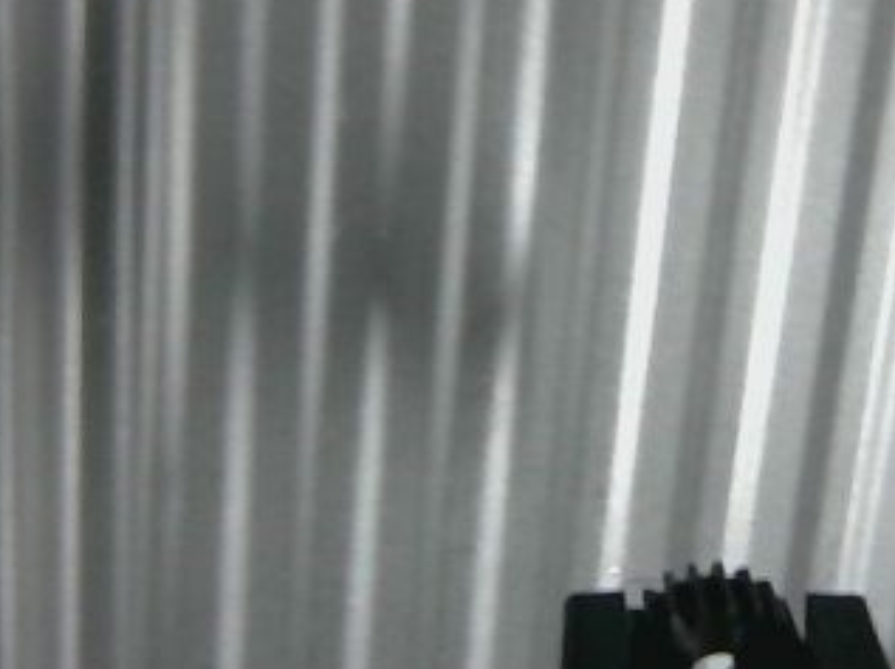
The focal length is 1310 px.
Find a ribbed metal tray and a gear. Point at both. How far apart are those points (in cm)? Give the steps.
Ribbed metal tray: at (585, 136), depth: about 20.8 cm
Gear: at (715, 645), depth: about 14.4 cm
Gap across the image: about 6.1 cm
Depth gap = 20.8 - 14.4 = 6.4 cm
Total distance = sqrt(gap across the image^2 + depth gap^2) = sqrt(6.1^2 + 6.4^2) = 8.8 cm
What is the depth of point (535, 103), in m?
0.21
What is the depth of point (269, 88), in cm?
20.2
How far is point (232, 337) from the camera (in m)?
0.21
